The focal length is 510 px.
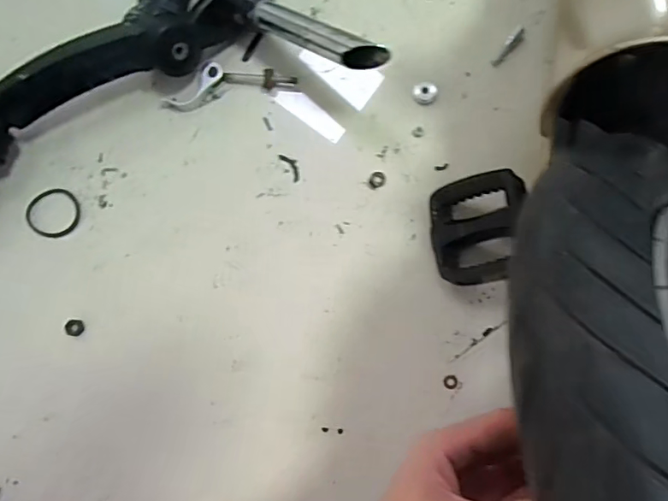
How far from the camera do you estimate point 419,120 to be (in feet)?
1.35

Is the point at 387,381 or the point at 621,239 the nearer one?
the point at 621,239

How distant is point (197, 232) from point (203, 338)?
86mm

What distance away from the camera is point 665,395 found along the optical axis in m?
0.14

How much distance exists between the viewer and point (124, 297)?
1.371ft

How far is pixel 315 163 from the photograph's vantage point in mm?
418

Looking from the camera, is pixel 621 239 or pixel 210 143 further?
pixel 210 143

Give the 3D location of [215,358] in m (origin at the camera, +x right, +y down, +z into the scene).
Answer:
(-0.094, 0.086, 0.406)

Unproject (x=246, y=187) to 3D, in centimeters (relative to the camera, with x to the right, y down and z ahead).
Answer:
(-7.1, -5.2, 42.1)

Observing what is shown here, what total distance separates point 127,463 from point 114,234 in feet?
0.60

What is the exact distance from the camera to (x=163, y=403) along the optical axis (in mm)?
409

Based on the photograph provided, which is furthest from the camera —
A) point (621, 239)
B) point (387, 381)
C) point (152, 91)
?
point (152, 91)

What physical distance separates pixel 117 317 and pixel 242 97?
20.7 centimetres

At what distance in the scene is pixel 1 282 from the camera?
0.42 metres

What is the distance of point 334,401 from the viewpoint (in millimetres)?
392

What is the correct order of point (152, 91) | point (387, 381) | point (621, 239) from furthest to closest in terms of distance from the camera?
point (152, 91) → point (387, 381) → point (621, 239)

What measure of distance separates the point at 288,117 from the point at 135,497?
0.32m

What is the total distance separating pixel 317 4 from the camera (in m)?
0.43

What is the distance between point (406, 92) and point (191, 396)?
301mm

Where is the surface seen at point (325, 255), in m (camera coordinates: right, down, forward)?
(-0.007, 0.004, 0.408)

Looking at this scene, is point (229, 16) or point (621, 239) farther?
point (229, 16)

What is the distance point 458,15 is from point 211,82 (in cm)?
21.3

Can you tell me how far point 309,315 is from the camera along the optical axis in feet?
1.31
